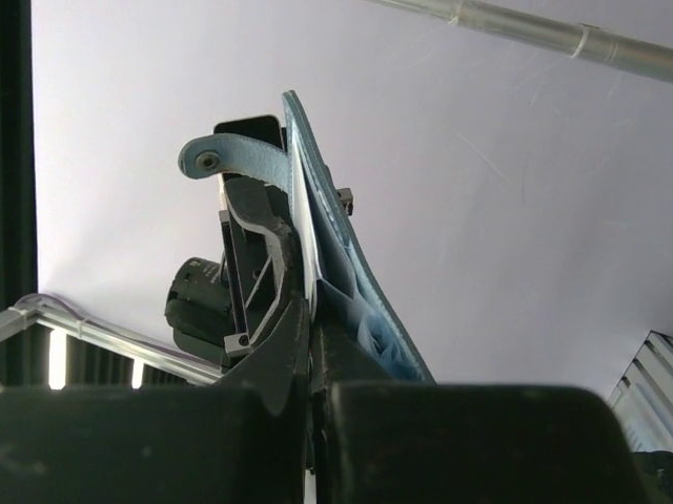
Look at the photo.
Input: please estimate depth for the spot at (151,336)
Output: 29.8 in.
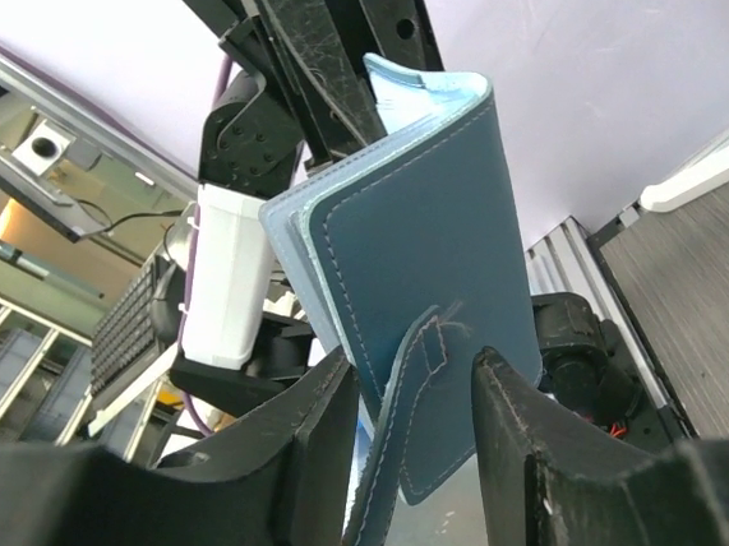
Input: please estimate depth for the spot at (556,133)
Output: 27.1 in.
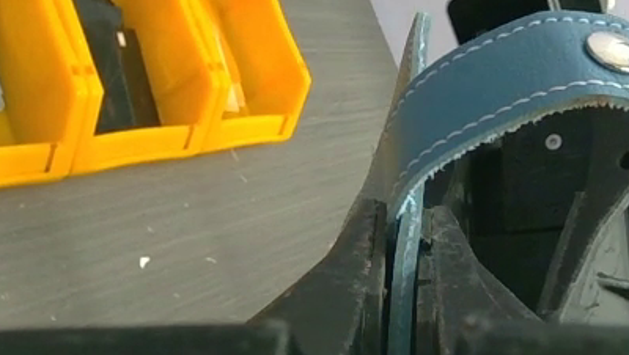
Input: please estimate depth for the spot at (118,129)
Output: 20.4 in.
